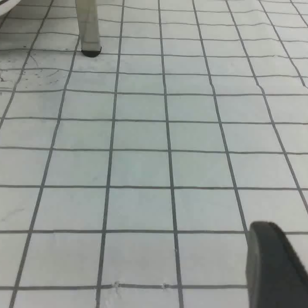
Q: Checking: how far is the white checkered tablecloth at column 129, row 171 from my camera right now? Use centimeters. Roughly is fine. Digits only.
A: 31
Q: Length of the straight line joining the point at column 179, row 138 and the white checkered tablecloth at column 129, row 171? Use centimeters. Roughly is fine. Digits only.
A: 6
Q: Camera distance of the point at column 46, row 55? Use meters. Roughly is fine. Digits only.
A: 0.45
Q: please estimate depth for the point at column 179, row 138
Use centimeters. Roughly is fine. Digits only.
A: 35
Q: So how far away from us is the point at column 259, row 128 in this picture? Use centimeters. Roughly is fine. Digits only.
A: 36
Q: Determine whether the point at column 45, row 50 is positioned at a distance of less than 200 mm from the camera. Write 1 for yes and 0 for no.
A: 0
